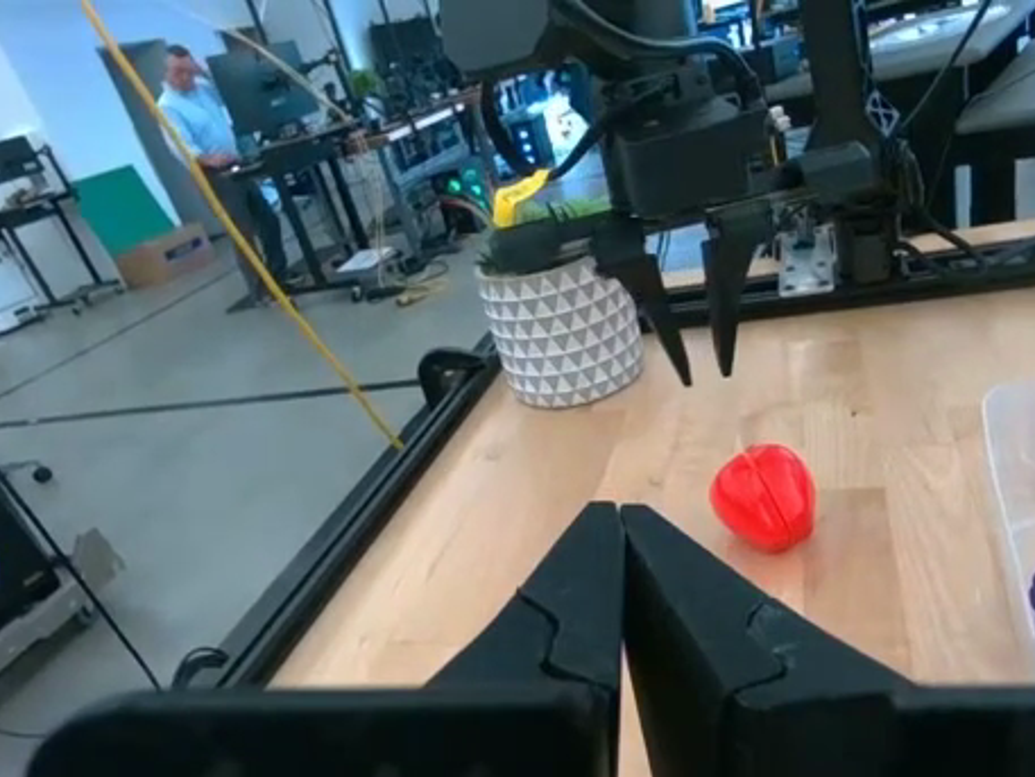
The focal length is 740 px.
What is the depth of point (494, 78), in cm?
28.2
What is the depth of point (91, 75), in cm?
536.1
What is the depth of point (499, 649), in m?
0.07
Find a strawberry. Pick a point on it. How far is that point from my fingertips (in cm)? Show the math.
Where the fingertips would meet: at (626, 542), depth ≈ 11.0 cm
Strawberry: at (762, 492), depth ≈ 40.7 cm
Ahead = object depth - fingertip depth = 40.7 - 11.0 = 29.7 cm
Right of the fingertips ≈ 10.3 cm
Down from the fingertips ≈ 2.4 cm
Distance = sqrt(ahead^2 + right^2 + down^2) = sqrt(29.7^2 + 10.3^2 + 2.4^2) = 31.5 cm
